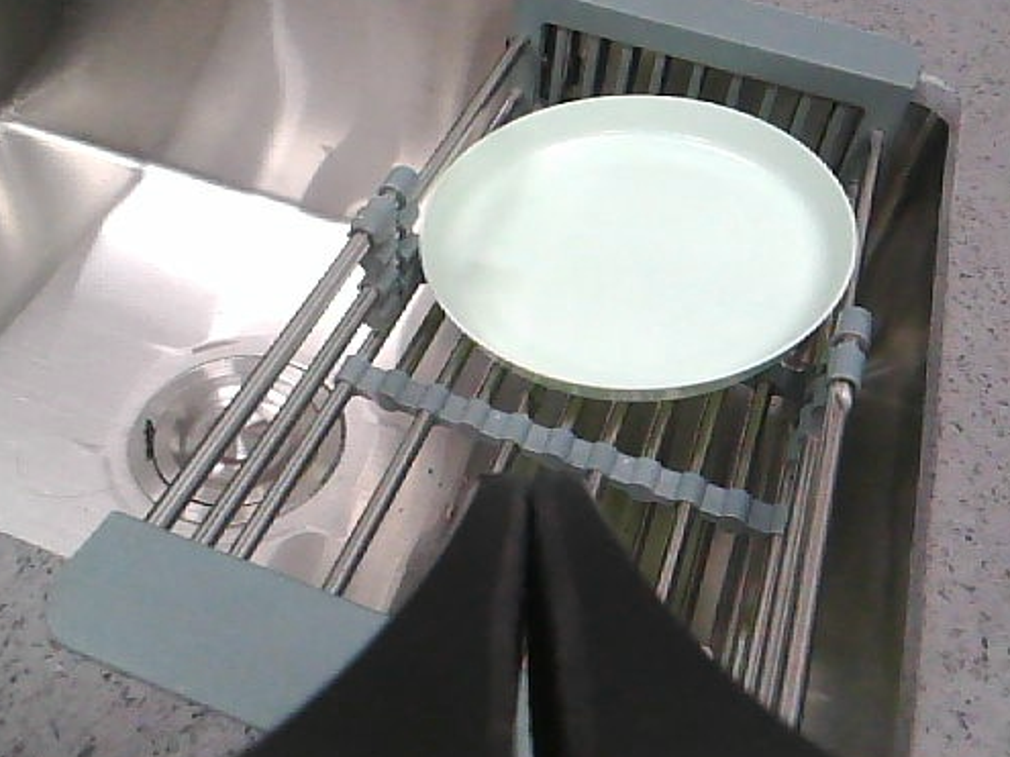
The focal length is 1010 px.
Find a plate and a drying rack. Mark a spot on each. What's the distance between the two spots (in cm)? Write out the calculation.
Plate: pixel (631, 245), depth ~ 42.8 cm
Drying rack: pixel (713, 484), depth ~ 32.3 cm
Gap in the image plane ~ 8.3 cm
Depth gap = 42.8 - 32.3 = 10.5 cm
Straight-line distance = sqrt(gap in the image plane**2 + depth gap**2) = sqrt(8.3**2 + 10.5**2) = 13.4 cm
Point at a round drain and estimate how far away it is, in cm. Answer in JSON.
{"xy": [178, 417], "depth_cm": 50.9}
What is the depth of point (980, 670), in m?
0.253
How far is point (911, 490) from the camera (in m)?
0.297
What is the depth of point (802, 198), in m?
0.433
